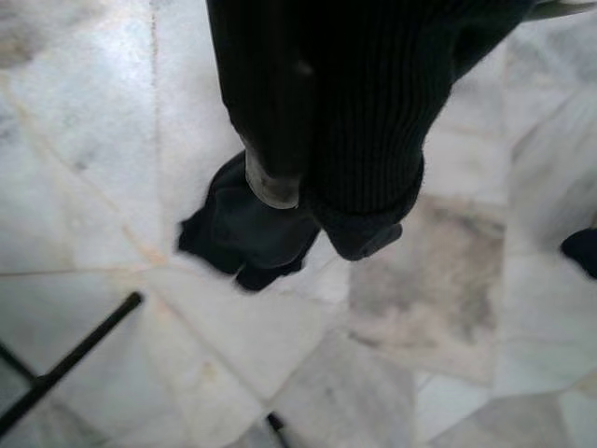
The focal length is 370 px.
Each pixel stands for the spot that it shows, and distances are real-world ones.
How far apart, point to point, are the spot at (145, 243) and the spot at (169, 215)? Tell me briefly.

Approximately 5.8 cm.

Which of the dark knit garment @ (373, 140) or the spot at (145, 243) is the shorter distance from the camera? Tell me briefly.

That would be the dark knit garment @ (373, 140).

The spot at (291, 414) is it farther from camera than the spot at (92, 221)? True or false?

True

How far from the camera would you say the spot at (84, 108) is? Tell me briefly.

The depth is 56.0 cm.

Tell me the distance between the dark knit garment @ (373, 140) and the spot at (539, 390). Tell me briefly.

Close to 93.7 cm.

